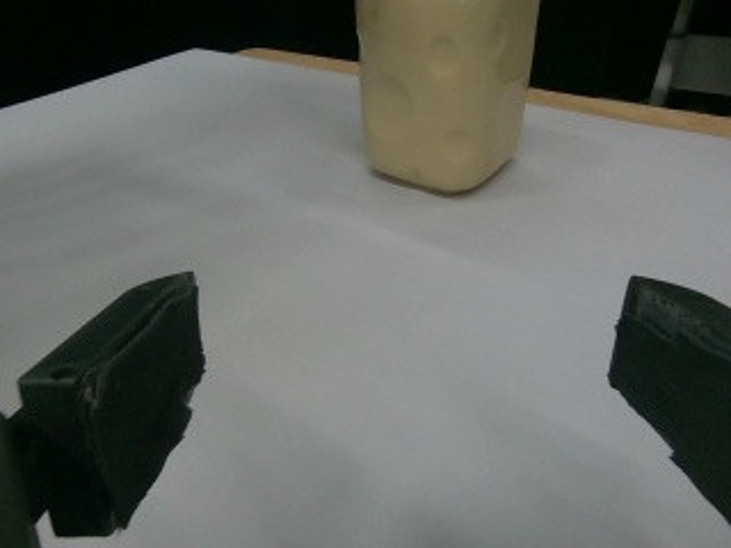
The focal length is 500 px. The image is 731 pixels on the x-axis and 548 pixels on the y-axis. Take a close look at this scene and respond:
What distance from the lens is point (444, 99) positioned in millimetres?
262

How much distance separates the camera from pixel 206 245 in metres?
0.277

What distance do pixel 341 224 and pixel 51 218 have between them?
189 mm

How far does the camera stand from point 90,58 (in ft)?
2.125

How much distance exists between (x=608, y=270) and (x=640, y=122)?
0.772 ft

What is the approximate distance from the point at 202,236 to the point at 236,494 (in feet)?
0.536

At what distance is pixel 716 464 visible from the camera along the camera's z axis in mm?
72

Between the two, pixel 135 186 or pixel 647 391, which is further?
pixel 135 186

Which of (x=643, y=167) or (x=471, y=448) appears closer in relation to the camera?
(x=471, y=448)

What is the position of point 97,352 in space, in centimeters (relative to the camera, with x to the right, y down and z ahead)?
(-3.6, 1.1, 6.5)

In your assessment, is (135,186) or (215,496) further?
(135,186)

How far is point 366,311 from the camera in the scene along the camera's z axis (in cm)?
22.6

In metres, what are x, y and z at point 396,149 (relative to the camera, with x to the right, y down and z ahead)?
(0.018, -0.075, 0.299)

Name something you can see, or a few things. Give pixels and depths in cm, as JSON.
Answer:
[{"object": "cup", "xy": [444, 92], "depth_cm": 26.0}]

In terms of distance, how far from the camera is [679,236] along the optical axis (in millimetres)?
258

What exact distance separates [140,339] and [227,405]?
125 millimetres

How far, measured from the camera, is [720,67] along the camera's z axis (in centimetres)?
139.6

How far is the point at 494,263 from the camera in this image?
0.249 meters
